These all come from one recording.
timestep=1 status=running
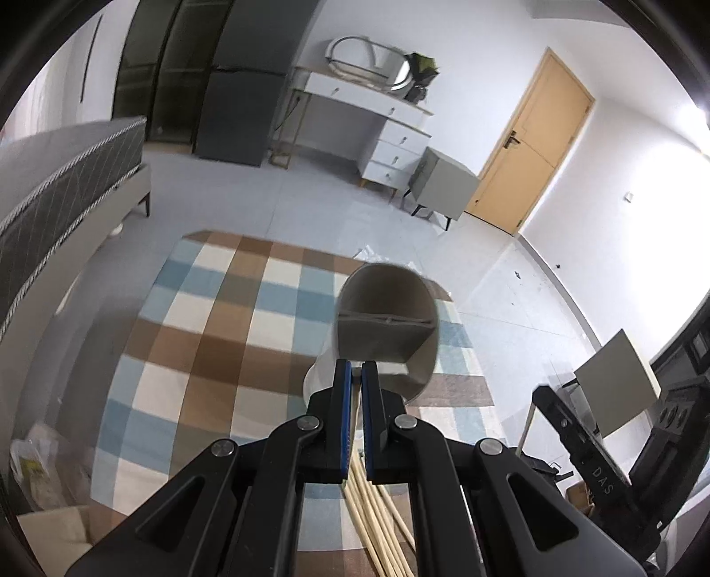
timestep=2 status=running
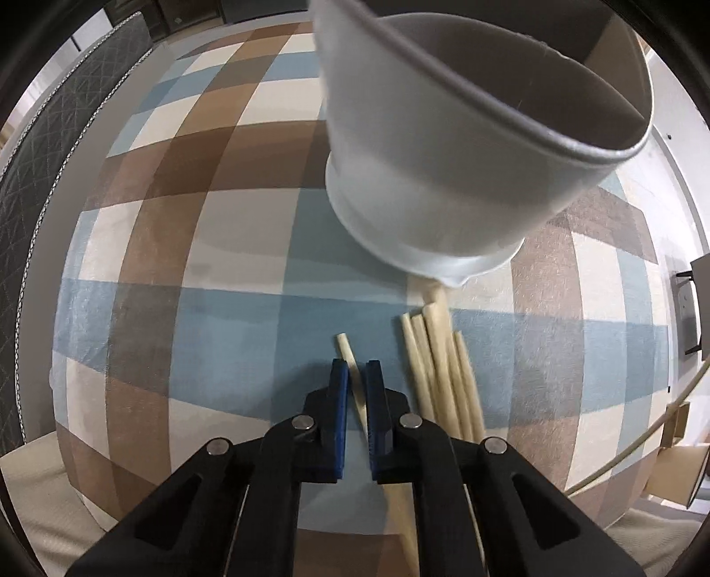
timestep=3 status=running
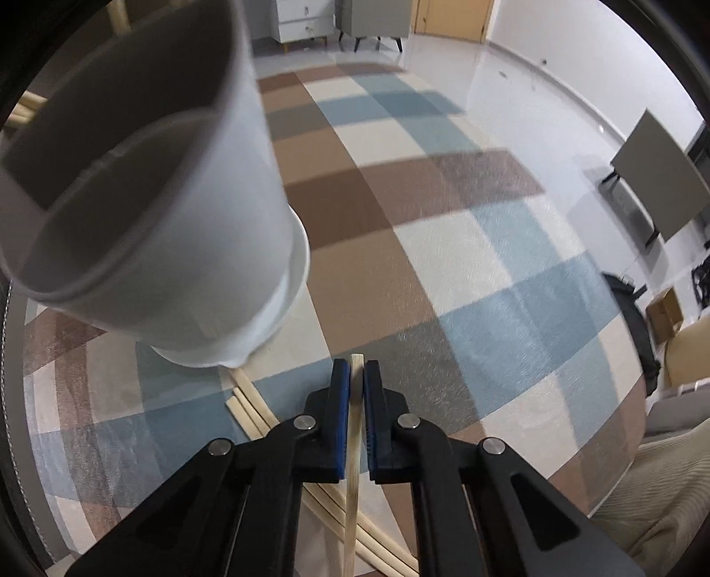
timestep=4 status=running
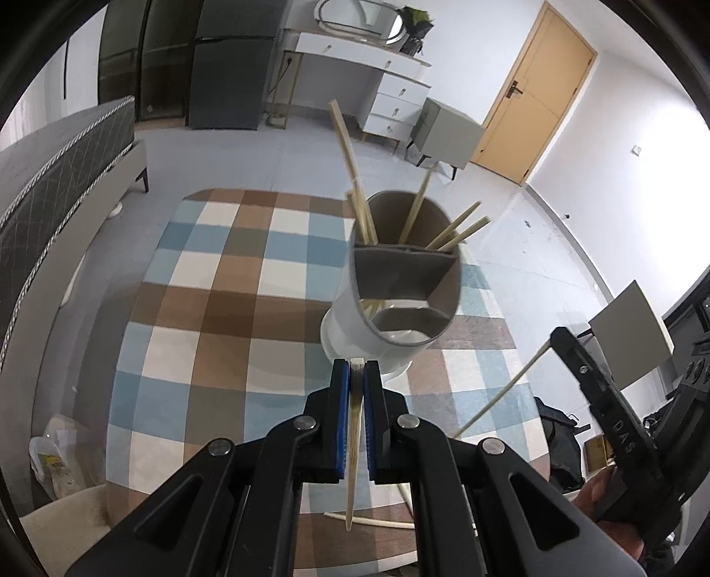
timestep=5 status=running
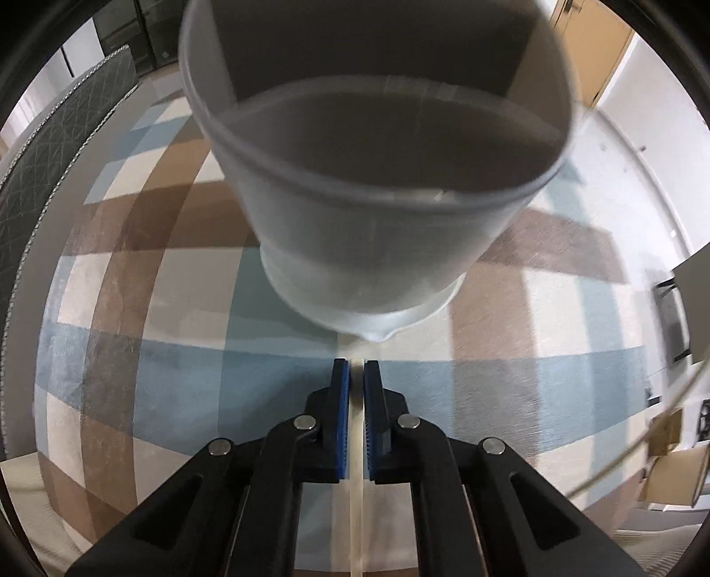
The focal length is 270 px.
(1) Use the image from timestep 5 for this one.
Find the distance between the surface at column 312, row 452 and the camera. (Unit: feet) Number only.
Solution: 0.2
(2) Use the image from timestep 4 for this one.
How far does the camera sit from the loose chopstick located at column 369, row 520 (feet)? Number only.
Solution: 0.7
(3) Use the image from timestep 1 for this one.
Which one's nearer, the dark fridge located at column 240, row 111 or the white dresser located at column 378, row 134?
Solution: dark fridge
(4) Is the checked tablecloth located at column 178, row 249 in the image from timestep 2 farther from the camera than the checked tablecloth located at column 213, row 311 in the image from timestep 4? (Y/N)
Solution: N
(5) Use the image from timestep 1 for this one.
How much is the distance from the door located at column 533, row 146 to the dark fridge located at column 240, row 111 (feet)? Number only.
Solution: 8.7
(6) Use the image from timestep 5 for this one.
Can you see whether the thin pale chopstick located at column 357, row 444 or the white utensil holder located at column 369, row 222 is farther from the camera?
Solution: thin pale chopstick
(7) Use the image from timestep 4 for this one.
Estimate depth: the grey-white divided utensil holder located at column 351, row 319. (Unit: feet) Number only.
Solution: 0.8
